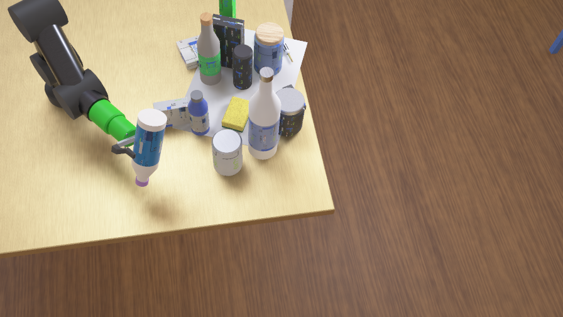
the spot at pixel 66,58 ↔ the bottle at 264,117 distance: 0.5 m
straight-line distance the jar at 291,111 to the box at 188,51: 0.4 m
distance from camera to the box at 188,51: 1.6 m
the spot at pixel 284,104 observed depth: 1.4 m
